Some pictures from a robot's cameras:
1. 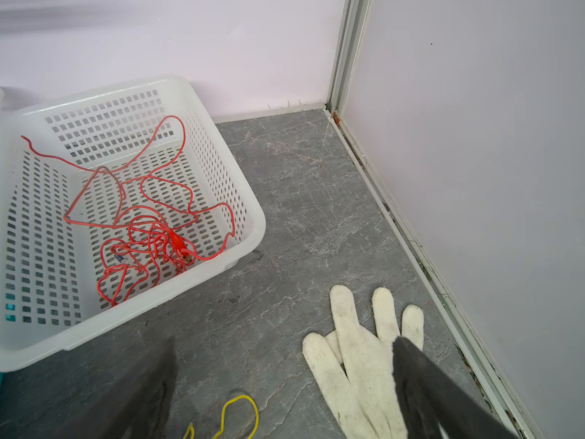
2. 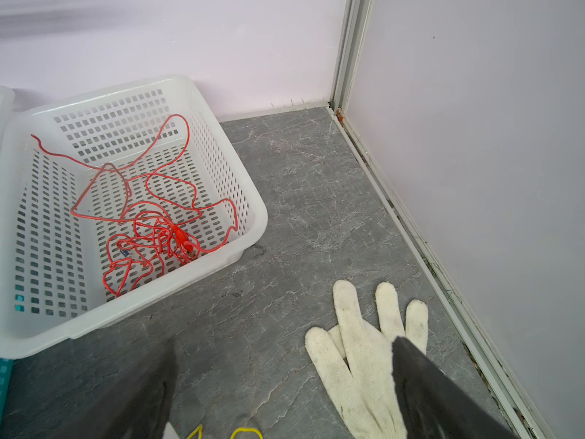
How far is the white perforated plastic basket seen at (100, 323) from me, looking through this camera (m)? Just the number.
0.208
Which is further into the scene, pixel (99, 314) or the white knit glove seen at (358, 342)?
white knit glove seen at (358, 342)
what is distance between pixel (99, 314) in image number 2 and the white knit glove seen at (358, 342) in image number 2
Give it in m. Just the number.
0.265
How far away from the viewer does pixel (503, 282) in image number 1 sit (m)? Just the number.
0.321
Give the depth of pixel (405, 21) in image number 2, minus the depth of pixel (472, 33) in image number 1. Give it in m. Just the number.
0.087
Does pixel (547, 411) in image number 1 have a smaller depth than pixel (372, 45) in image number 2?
yes
